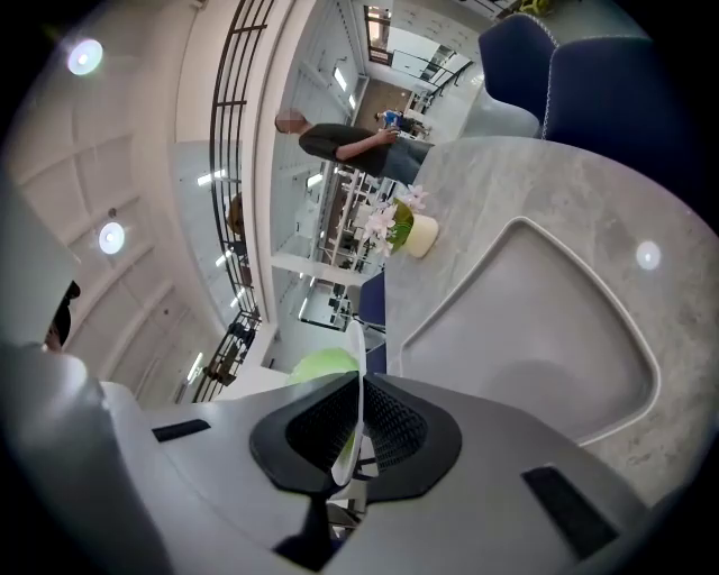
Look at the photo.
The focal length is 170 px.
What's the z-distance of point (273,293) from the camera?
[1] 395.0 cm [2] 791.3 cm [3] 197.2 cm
1
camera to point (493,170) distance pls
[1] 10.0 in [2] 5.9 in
1
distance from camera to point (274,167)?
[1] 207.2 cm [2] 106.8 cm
1
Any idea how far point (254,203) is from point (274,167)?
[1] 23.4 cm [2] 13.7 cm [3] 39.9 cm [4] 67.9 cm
4
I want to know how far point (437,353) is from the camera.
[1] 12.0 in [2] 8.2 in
1
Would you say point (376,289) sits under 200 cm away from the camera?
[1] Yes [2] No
1
